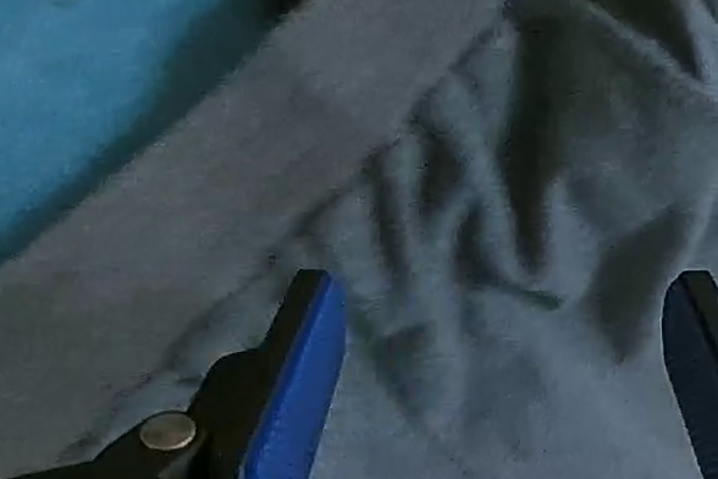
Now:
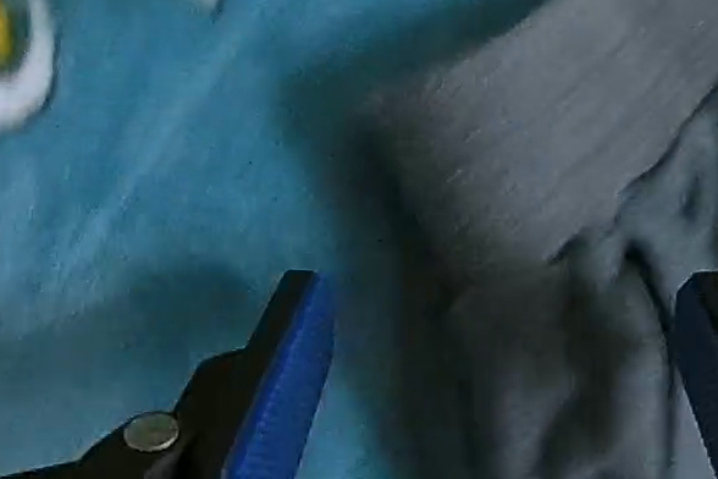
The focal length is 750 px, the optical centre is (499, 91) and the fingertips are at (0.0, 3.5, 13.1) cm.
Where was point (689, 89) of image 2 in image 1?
[138, 353]
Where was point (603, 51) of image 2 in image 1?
[38, 325]
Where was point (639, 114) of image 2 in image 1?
[77, 384]
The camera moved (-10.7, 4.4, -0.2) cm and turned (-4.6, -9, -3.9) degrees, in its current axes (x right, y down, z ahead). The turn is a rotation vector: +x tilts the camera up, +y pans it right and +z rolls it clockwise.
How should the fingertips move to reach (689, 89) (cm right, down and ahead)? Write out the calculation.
In image 1: (138, 353)
Lens distortion: too large to triangulate
Estimated depth: about 17.9 cm
Right of the camera = (x - centre x) * depth / focal length = (689 - 499) * 17.9 / 750 = 4.5 cm
Down from the camera = (y - centre y) * depth / focal length = (89 - 91) * 17.9 / 750 = 0.0 cm
Offset = (right, down, depth) - fingertips = (4.5, 0.0, 17.9) - (0.0, 3.5, 13.1) = (4.5, -3.5, 4.8) cm
Between the fingers? no
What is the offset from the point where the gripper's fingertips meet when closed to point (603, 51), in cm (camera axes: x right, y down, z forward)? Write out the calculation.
In image 1: (38, 325)
Lens distortion: too large to triangulate
Estimated depth: about 16.6 cm
Right of the camera = (x - centre x) * depth / focal length = (603 - 499) * 16.6 / 750 = 2.3 cm
Down from the camera = (y - centre y) * depth / focal length = (51 - 91) * 16.6 / 750 = -0.9 cm
Offset = (right, down, depth) - fingertips = (2.3, -0.9, 16.6) - (0.0, 3.5, 13.1) = (2.3, -4.4, 3.5) cm
Between the fingers? no
